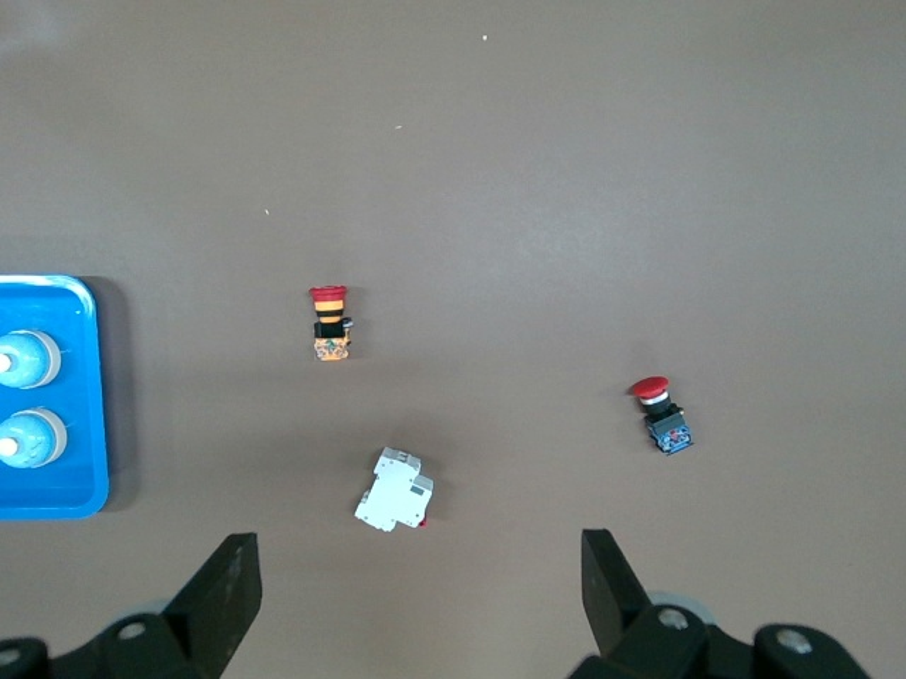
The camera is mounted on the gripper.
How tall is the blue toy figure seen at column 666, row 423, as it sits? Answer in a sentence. It's 31 mm tall.
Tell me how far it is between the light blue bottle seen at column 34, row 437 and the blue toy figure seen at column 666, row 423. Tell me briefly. Roughly 672 mm in a straight line.
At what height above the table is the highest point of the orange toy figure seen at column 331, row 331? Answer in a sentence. It reaches 32 mm.
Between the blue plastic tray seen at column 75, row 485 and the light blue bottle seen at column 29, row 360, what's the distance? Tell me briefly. Around 153 mm, point to point.
